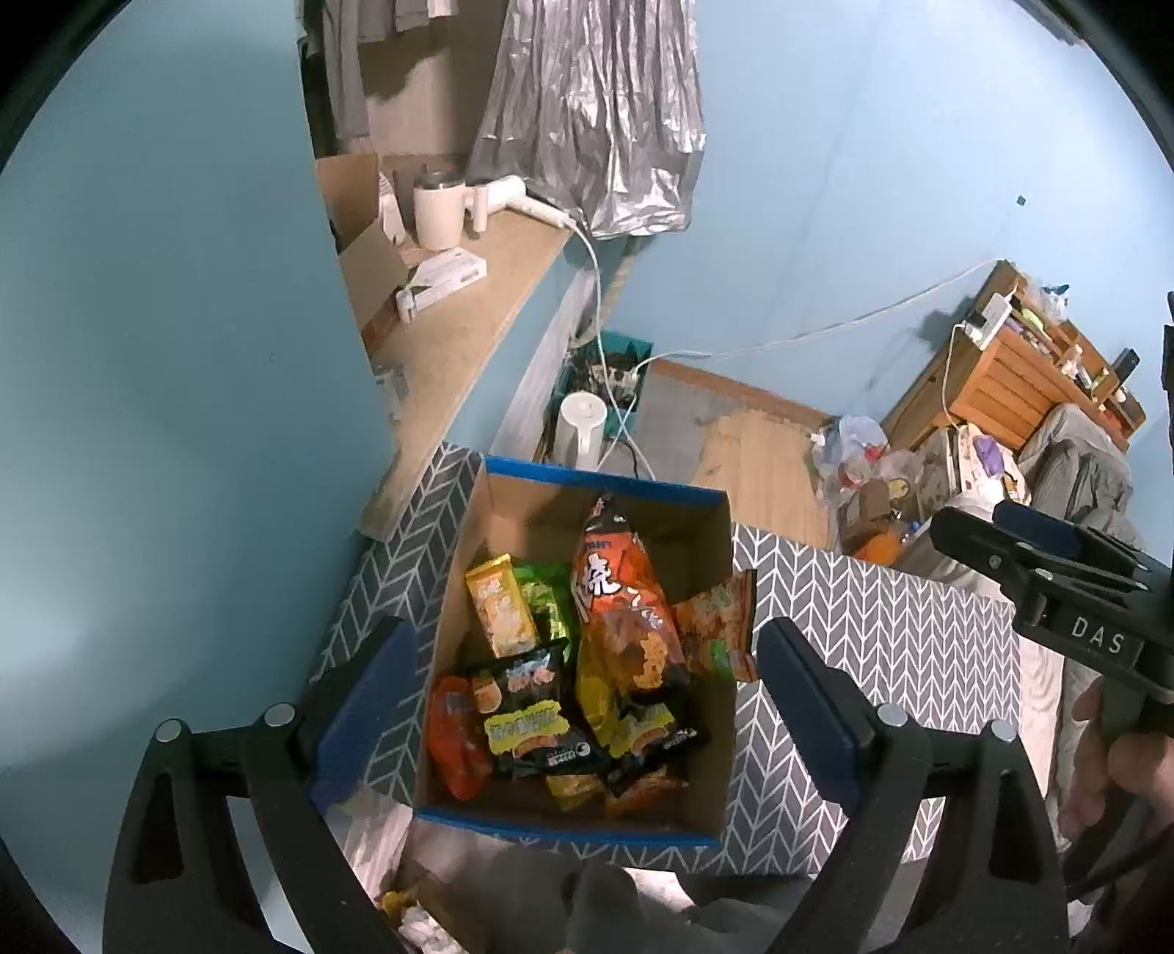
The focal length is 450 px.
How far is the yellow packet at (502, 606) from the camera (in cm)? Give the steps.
True span ≈ 4.2 cm
Endpoints: (476, 617), (524, 599)
Apparent span = √((524 - 476)² + (617 - 599)²) = 51 px
Depth = focal length · true span / apparent span = 450 · 4.2 / 51 = 37.1 cm
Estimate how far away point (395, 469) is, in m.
0.443
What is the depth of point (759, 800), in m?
0.339
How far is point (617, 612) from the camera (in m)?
0.294
